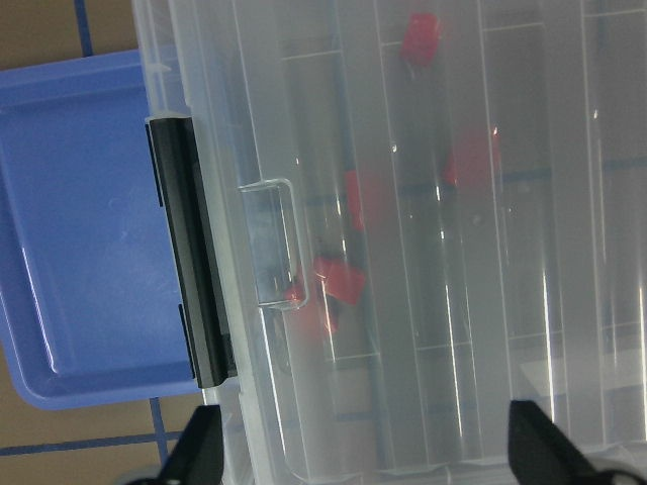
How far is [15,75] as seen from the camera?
0.42 meters

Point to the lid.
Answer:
(339, 283)

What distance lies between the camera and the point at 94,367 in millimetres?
487

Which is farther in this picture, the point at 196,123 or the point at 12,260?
the point at 12,260

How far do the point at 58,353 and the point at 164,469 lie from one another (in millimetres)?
446

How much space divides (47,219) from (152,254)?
107 millimetres

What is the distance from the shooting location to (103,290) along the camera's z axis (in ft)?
1.55

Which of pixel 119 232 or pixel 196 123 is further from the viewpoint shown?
pixel 119 232

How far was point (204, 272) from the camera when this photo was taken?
0.978 feet

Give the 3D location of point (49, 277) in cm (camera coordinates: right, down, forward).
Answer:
(-27.8, 3.3, 47.0)

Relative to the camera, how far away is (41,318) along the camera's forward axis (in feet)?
1.56

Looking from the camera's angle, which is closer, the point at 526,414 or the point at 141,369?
the point at 526,414

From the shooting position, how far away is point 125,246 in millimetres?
464

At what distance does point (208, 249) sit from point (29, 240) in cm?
27.4

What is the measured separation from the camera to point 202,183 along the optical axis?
0.29 metres

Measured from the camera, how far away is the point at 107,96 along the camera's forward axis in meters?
0.44

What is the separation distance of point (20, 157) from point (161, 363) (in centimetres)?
24.4

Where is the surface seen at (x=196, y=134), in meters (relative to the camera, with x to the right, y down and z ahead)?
(-0.078, -0.066, 0.283)
